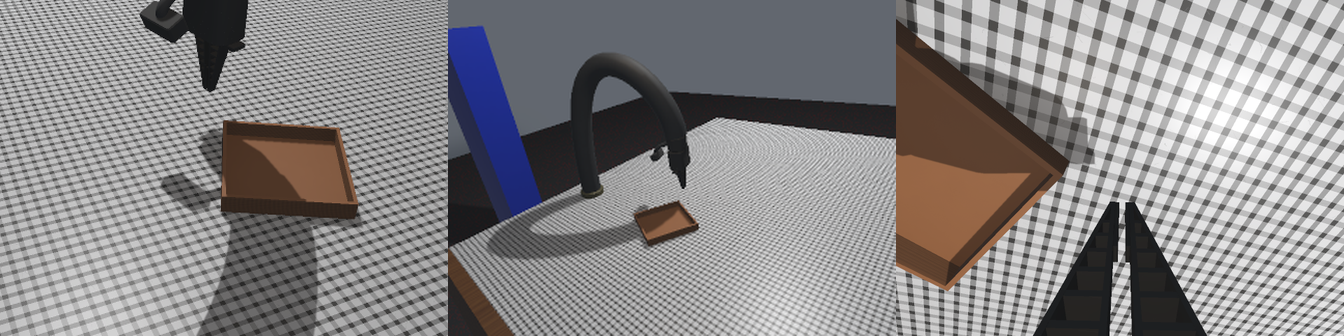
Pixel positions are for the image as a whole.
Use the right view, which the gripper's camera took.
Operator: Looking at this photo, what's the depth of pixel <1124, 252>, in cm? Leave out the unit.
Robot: 21.5
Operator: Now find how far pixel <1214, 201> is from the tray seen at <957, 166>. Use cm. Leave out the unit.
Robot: 20.2
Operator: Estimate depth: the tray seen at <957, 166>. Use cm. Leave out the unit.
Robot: 17.1
